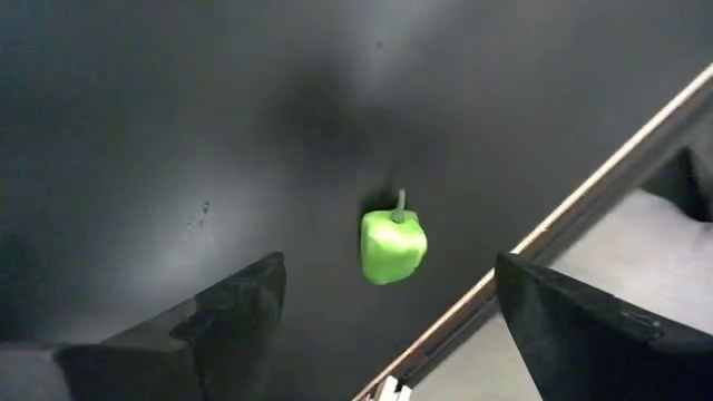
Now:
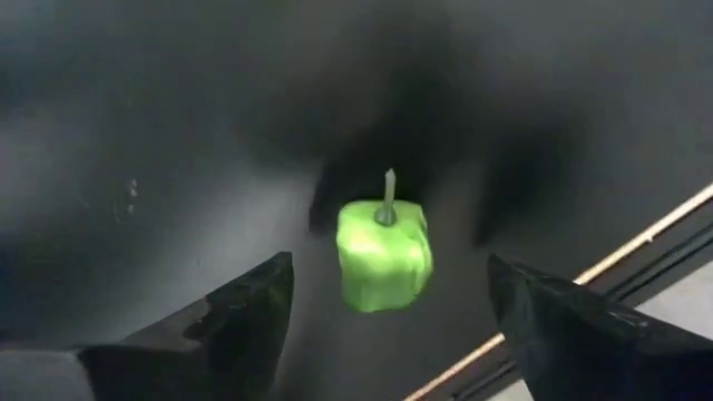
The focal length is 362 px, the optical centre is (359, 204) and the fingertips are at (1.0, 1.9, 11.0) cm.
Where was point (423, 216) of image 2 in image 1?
[420, 214]
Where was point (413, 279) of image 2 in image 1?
[415, 257]
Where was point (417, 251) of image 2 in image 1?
[419, 238]
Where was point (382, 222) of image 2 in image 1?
[396, 220]
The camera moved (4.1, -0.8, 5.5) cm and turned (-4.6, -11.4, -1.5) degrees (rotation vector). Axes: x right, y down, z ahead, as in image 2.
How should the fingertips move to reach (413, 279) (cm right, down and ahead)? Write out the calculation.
In image 1: (415, 257)
Lens distortion: small
With the camera's turn undone = (415, 257) rotated by (4.6, 11.4, 1.5) degrees = (490, 232)
Shift in x = 490 - 413 = 77 px
Pixels from centre = 490 - 359 = 131 px
Depth = (focal length × move right - pixels from centre × move ahead) / shift = (362 × 4.1 - 131 × 5.5) / 77 = (1484.2 - 720.5) / 77 = 763.7 / 77 = 9.9 cm
Right of the camera = (x - centre x) × depth / focal length = (413 - 359) × 9.9 / 362 = 1.5 cm
Down from the camera = (y - centre y) × depth / focal length = (279 - 204) × 9.9 / 362 = 2.1 cm
From the fingertips = (right, down, depth) - fingertips = (1.5, 2.1, 9.9) - (1.0, 1.9, 11.0) = (0.5, 0.2, -1.1) cm
Between the fingers? yes
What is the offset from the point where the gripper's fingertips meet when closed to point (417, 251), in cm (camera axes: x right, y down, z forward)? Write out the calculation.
In image 1: (419, 238)
Lens distortion: small
With the camera's turn undone = (419, 238) rotated by (4.6, 11.4, 1.5) degrees = (496, 212)
Shift in x = 496 - 417 = 79 px
Pixels from centre = 496 - 359 = 137 px
Depth = (focal length × move right - pixels from centre × move ahead) / shift = (362 × 4.1 - 137 × 5.5) / 79 = (1484.2 - 753.5) / 79 = 730.7 / 79 = 9.2 cm
Right of the camera = (x - centre x) × depth / focal length = (417 - 359) × 9.2 / 362 = 1.5 cm
Down from the camera = (y - centre y) × depth / focal length = (251 - 204) × 9.2 / 362 = 1.2 cm
From the fingertips = (right, down, depth) - fingertips = (1.5, 1.2, 9.2) - (1.0, 1.9, 11.0) = (0.5, -0.7, -1.8) cm
Between the fingers? maybe
